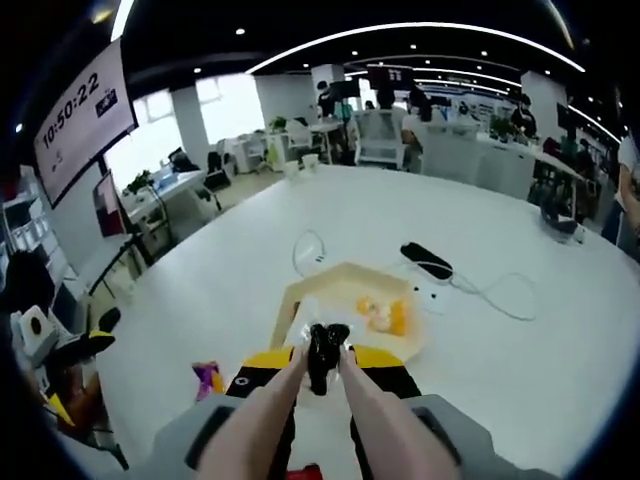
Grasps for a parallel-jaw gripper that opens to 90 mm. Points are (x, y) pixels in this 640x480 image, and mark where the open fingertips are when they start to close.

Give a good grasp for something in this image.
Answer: [[410, 272], [434, 252]]

